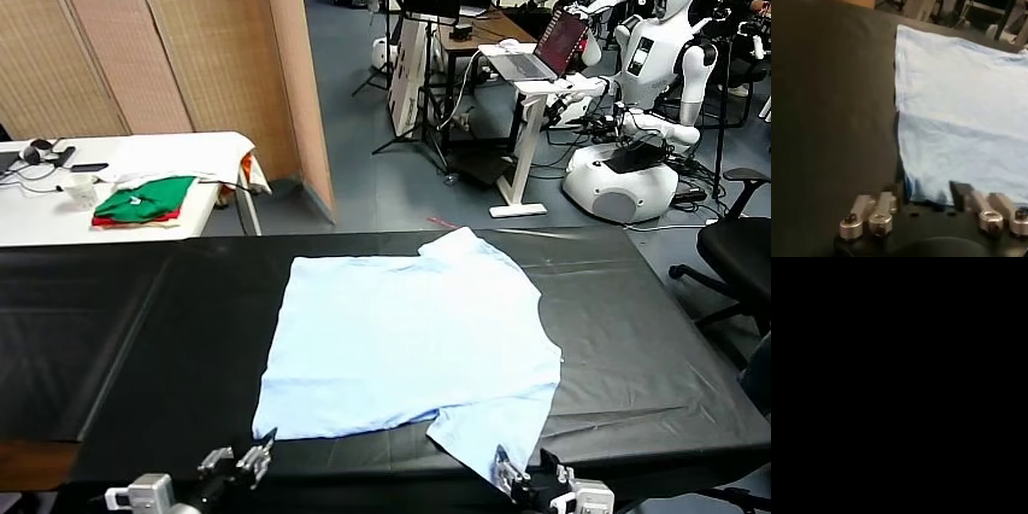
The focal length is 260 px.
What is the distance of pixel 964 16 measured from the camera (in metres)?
3.795

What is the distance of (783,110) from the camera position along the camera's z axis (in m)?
0.288

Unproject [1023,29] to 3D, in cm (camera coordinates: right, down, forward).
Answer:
(86.9, -69.2, 173.0)

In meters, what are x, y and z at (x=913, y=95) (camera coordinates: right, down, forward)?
(0.021, -0.047, 0.363)

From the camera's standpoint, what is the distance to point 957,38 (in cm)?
55.4

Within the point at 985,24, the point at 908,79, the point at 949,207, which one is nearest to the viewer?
the point at 949,207

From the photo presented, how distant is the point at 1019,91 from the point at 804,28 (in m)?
0.391

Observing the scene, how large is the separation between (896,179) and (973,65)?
330 millimetres

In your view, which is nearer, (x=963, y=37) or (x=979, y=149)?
(x=979, y=149)

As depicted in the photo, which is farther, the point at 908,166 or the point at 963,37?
the point at 963,37

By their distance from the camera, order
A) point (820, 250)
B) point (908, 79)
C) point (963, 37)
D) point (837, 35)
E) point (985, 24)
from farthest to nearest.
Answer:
1. point (985, 24)
2. point (963, 37)
3. point (837, 35)
4. point (908, 79)
5. point (820, 250)

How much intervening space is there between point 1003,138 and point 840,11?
0.426 metres

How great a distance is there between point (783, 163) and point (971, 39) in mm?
526

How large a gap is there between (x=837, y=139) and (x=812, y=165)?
42mm

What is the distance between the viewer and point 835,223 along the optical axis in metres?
0.205

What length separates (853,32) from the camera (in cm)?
48.1

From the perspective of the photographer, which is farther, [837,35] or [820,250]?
[837,35]

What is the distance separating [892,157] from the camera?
27.1 centimetres

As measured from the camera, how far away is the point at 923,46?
1.640 ft

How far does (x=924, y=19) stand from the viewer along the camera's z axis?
2.523 metres

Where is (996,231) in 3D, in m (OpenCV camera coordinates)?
(0.058, 0.062, 0.150)

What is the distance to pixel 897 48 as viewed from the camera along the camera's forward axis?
1.535ft

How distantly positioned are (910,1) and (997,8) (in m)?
1.584
